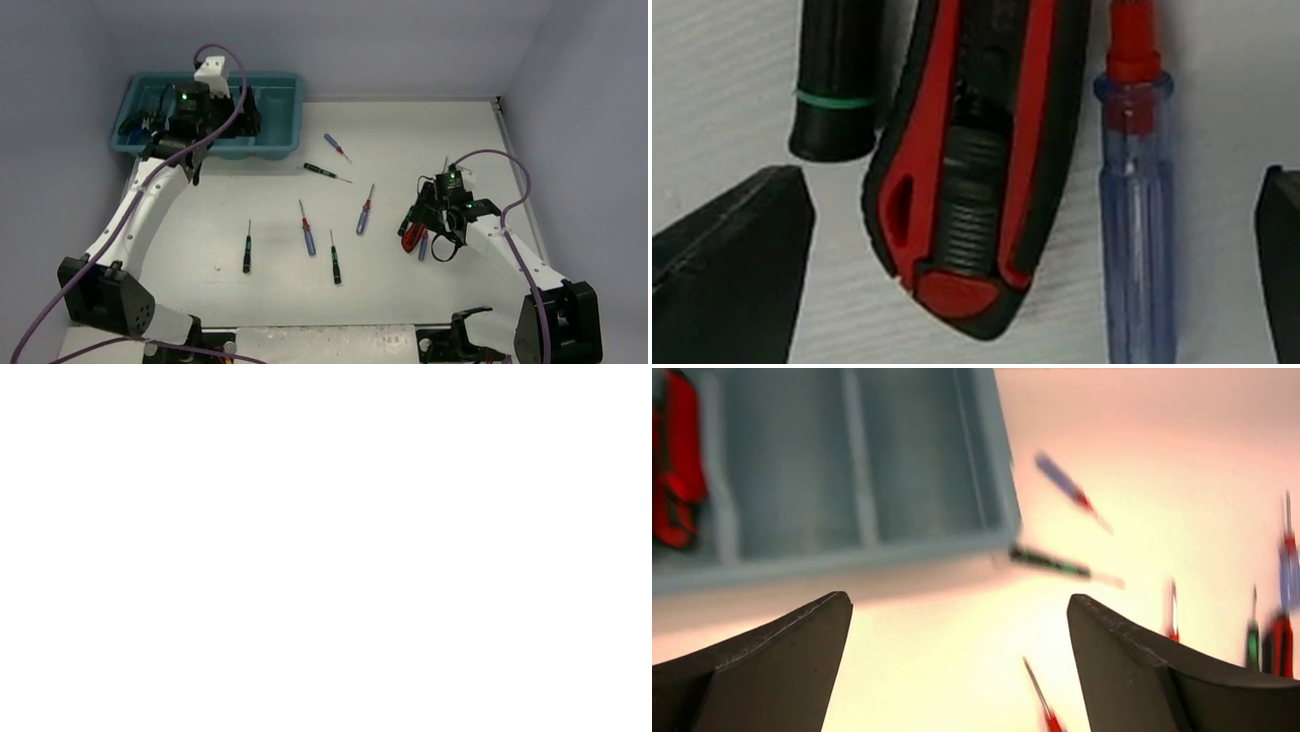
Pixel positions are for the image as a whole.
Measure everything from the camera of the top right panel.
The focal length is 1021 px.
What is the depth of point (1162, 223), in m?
0.204
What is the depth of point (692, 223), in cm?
11.6
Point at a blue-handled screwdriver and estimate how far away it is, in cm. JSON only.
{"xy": [1138, 213], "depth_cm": 20.1}
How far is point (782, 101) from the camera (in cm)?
22.1
